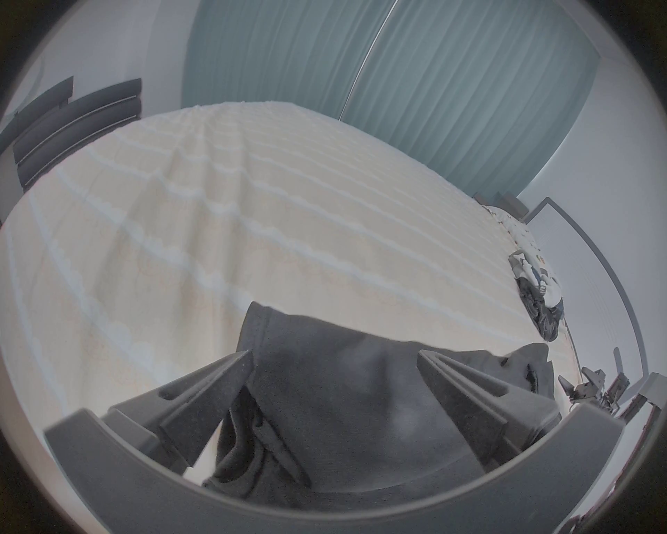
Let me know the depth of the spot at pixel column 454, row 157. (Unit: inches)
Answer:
44.4 inches.
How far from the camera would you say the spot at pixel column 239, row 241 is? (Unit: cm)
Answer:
15.2 centimeters.
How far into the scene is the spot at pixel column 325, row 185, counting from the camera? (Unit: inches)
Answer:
11.0 inches.
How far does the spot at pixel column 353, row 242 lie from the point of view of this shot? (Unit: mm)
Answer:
216 millimeters.
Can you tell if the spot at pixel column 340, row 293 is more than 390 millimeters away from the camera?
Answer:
No.
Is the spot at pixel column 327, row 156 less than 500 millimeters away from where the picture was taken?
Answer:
Yes.
